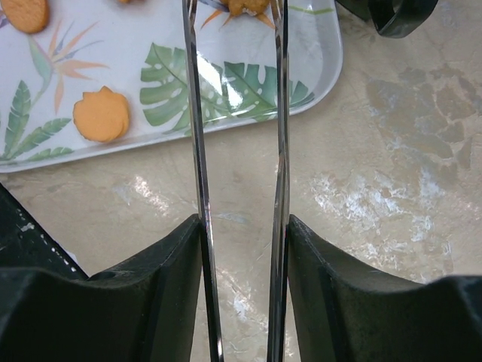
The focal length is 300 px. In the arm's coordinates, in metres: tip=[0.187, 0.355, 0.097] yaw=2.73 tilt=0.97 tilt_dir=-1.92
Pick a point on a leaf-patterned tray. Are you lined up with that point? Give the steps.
Leaf-patterned tray: at (98, 43)
Going straight down, the gripper lands at: (254, 218)
Gap right in the picture ~ -0.124 m
Gap up in the picture ~ 0.139 m
Picture right, in the arm's axes = (cos(yaw), sin(yaw)) = (cos(2.73), sin(2.73)) = (-0.916, 0.400)
Picture up, in the arm's axes = (-sin(yaw), cos(yaw)) = (-0.400, -0.916)
Move = gap right * picture right + gap up * picture up = -0.124 * (-0.916, 0.400) + 0.139 * (-0.400, -0.916) = (0.058, -0.177) m
Target = tip + move = (0.187, 0.355) + (0.058, -0.177) = (0.245, 0.178) m
Length of the move = sqrt(0.058**2 + (-0.177)**2) = 0.186 m
Lined up (within 0.02 m)? 0.186 >= 0.02, so no
